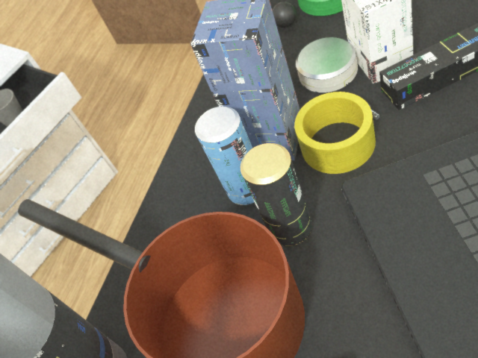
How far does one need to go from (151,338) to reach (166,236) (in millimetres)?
108

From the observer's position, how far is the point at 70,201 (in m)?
1.79

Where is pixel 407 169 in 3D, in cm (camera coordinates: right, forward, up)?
(20.0, 64.2, 1.1)

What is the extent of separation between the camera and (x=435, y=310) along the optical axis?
0.54 metres

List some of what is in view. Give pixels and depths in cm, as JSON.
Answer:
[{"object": "box", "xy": [248, 68], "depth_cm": 59.3}, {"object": "can", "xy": [277, 192], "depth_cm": 55.2}]

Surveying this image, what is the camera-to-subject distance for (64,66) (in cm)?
243.8

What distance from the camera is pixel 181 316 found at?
0.62 metres

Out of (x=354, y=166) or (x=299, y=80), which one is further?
(x=299, y=80)

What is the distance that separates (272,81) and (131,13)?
177.7cm

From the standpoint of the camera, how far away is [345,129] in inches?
28.38

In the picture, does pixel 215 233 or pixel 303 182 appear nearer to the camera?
pixel 215 233

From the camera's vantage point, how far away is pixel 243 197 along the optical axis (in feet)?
2.21

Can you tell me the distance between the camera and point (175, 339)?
605mm

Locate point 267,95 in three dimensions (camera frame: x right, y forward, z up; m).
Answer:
(0.032, 0.622, 0.096)

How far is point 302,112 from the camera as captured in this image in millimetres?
694

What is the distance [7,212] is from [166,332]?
1117 millimetres

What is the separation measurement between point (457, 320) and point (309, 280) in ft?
0.52

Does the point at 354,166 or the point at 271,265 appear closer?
the point at 271,265
